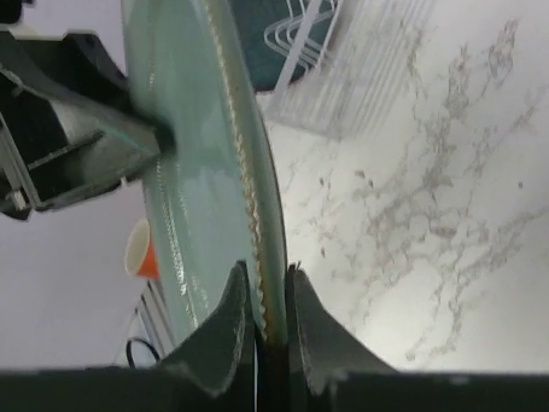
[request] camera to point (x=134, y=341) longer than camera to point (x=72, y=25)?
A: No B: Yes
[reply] B: Yes
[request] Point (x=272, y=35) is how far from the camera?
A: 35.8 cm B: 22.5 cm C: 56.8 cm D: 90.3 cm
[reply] C: 56.8 cm
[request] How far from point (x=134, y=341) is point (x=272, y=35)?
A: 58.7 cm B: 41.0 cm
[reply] A: 58.7 cm
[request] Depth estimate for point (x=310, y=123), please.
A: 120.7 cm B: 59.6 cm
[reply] B: 59.6 cm
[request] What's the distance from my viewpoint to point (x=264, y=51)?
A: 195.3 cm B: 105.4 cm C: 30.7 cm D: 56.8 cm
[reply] D: 56.8 cm
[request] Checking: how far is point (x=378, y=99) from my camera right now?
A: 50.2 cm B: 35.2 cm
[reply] A: 50.2 cm
